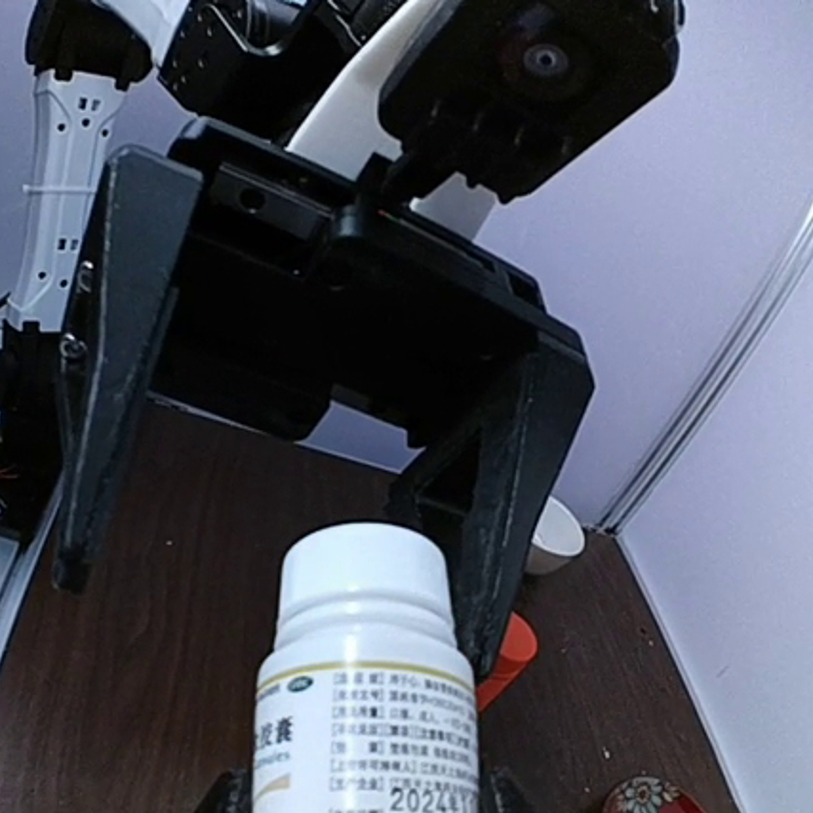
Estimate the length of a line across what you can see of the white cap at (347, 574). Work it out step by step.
True size ≈ 2.6 cm
Edges: (282, 574), (446, 574)
Size in the image = 446 - 282 = 164 px
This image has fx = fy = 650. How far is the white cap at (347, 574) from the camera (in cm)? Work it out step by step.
Depth = focal length · true size / size in the image = 650 · 2.6 / 164 = 10.3 cm
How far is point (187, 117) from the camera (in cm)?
56.8
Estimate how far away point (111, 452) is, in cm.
9.5
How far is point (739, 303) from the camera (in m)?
0.742
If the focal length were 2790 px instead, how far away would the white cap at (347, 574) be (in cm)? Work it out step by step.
Depth = focal length · true size / size in the image = 2790 · 2.6 / 164 = 44.2 cm
